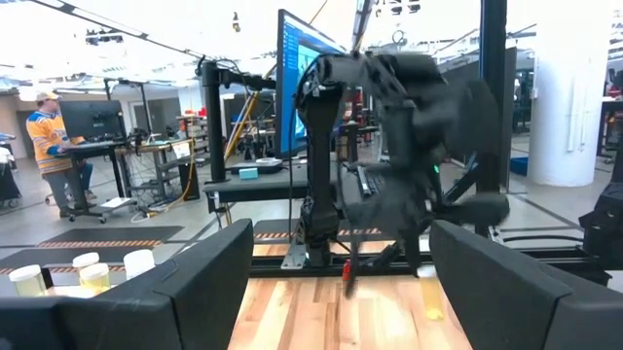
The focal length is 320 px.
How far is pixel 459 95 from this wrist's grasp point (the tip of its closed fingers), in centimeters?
25.5

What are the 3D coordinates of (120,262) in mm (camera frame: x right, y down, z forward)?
(-1672, 734, 2691)

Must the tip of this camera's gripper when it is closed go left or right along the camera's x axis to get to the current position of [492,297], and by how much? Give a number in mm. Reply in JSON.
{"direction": "right", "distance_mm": 33}

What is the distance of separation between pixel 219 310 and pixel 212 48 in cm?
522.4

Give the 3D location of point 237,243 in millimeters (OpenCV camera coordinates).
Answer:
(-22, 19, 90)

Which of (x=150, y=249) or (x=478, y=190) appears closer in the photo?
(x=478, y=190)

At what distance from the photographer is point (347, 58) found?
19.29 inches

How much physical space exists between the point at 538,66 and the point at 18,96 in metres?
7.181

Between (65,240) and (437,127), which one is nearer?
(437,127)

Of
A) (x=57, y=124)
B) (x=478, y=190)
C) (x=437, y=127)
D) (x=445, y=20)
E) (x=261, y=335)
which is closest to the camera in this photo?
(x=437, y=127)

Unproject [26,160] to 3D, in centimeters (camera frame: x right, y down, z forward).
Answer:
(-467.4, -27.5, 506.6)

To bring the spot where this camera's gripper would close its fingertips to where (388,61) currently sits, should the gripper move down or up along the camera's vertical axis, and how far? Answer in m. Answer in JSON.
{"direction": "up", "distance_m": 0.155}

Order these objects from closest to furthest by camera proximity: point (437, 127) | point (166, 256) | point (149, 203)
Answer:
point (437, 127), point (166, 256), point (149, 203)

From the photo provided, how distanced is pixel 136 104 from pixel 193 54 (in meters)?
1.133

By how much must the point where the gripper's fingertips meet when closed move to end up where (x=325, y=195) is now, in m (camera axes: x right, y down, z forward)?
(0.013, 0.018, 0.545)

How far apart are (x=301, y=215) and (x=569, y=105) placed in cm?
414.0

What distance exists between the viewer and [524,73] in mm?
4633

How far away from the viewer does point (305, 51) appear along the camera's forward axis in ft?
3.338

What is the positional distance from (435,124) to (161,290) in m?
0.312

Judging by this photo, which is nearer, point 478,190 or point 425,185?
point 425,185

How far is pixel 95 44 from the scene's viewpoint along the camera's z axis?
4664mm

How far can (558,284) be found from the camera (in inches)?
2.46

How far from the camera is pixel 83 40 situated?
464.4 cm

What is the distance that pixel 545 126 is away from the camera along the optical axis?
11.995 ft

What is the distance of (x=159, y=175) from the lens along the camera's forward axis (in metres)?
4.358

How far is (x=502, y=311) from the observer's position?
7.2 centimetres

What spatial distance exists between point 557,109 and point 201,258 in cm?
453.9
